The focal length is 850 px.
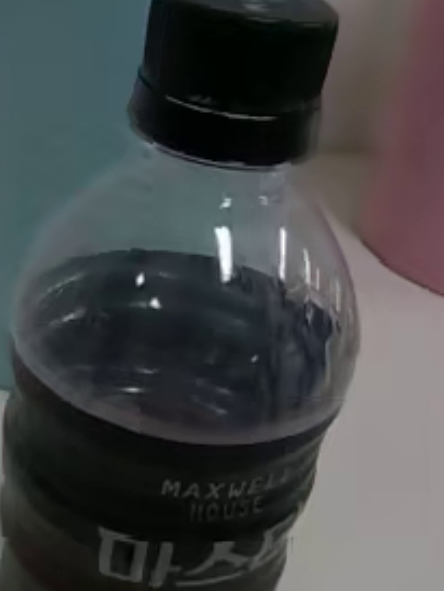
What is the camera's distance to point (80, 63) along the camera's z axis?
264 mm

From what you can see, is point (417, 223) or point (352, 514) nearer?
point (352, 514)

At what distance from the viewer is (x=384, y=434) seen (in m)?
0.346

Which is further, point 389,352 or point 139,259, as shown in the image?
point 389,352

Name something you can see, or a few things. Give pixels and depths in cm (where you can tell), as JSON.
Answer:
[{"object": "light blue bin", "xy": [121, 14], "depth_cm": 25.7}, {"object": "small clear PET bottle", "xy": [171, 400]}]

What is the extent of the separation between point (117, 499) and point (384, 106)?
52.1 cm

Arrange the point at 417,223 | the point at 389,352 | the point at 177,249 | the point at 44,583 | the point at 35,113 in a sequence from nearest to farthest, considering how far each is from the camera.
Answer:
1. the point at 177,249
2. the point at 44,583
3. the point at 35,113
4. the point at 389,352
5. the point at 417,223

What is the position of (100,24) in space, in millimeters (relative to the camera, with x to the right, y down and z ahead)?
(-37, -79, 259)

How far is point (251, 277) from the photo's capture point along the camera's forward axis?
0.145m

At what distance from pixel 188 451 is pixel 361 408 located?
0.739ft

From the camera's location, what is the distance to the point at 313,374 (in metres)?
0.151

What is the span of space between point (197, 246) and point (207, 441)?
3.3 centimetres

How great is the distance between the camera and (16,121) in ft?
0.910

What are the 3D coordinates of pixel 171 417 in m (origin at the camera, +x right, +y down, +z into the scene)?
(-0.009, 0.021, 0.143)

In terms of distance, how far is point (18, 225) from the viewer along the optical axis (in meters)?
0.294

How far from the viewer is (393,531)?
29.2cm

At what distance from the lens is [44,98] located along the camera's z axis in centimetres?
27.1

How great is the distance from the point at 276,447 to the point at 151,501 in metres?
0.024
